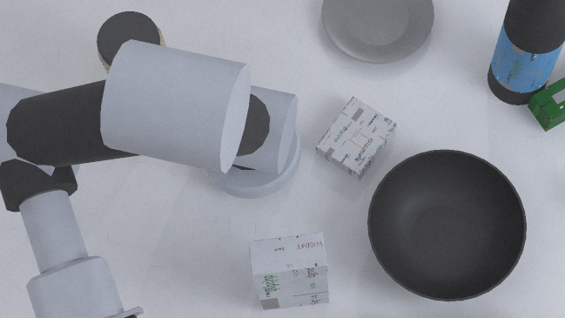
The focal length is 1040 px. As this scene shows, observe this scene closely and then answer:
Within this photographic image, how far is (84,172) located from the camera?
4.412 feet

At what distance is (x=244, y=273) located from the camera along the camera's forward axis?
1286 mm

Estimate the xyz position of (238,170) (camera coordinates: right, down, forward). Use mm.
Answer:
(-55, 14, 1297)

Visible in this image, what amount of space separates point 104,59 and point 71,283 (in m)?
0.326

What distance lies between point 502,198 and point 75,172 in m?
0.512

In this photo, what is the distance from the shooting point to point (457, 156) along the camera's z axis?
4.167 ft

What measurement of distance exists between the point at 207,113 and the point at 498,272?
51.6cm

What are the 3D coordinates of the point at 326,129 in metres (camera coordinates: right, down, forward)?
(0.056, -0.038, 1.347)

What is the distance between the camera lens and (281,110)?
3.968 ft

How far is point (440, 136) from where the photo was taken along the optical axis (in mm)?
1335

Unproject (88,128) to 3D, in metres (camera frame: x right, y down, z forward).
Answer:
(-0.175, -0.027, 0.949)

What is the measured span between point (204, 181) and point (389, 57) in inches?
11.42

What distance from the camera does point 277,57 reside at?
138.6 centimetres

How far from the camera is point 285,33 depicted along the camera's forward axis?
1.398 metres

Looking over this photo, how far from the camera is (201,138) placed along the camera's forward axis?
2.858 feet

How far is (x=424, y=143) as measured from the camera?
1333mm
